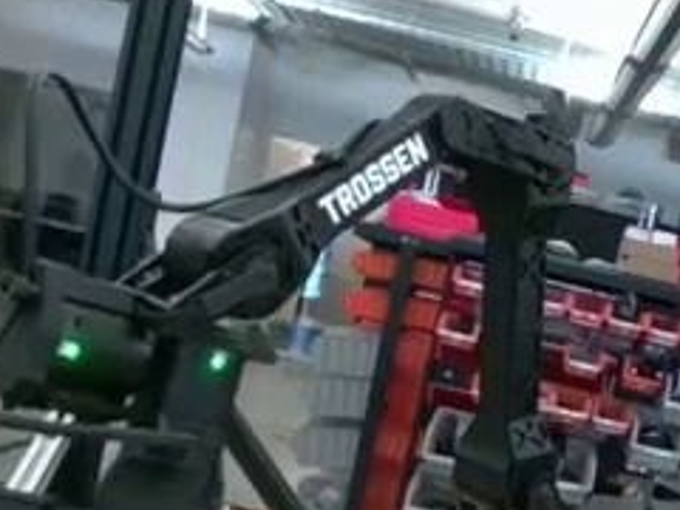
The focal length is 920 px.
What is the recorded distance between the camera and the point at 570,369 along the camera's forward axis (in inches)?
90.72

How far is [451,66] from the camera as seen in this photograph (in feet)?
16.50

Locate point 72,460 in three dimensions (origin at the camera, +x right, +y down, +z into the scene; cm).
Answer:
(-20.7, 16.6, 77.9)

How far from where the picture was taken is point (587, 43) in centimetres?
477.2

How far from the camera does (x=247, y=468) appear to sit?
30.17 inches

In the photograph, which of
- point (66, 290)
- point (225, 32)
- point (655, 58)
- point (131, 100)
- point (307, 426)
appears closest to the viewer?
point (66, 290)

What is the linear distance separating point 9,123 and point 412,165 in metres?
4.97

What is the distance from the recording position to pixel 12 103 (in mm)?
5307

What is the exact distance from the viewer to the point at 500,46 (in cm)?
488.6

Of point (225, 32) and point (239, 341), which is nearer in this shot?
point (239, 341)

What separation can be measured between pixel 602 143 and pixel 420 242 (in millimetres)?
2373

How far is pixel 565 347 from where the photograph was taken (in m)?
2.31

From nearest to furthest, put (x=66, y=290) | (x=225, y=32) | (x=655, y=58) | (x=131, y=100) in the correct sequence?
1. (x=66, y=290)
2. (x=131, y=100)
3. (x=655, y=58)
4. (x=225, y=32)

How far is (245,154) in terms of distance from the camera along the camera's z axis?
5045mm

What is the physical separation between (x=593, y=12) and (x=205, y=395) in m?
4.46

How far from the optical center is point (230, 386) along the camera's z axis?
562 millimetres

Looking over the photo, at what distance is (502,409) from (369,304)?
87.61 inches

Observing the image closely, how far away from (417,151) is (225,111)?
454.0 cm

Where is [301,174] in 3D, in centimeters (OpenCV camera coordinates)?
(-2.1, -5.1, 62.1)

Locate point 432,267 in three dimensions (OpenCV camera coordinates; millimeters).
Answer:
(283, 39, 2799)

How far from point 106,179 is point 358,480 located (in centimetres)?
205.8

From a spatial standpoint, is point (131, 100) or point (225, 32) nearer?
point (131, 100)
